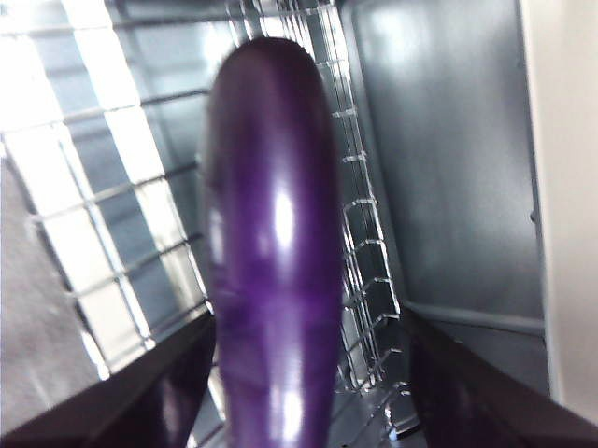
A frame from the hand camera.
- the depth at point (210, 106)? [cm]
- Approx. 11.3 cm
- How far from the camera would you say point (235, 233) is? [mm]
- Approx. 109 mm
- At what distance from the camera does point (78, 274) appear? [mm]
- Approx. 190 mm
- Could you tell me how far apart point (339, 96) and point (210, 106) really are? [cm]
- Approx. 19.7 cm
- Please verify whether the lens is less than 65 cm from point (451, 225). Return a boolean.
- True
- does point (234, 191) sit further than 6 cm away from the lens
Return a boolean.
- True
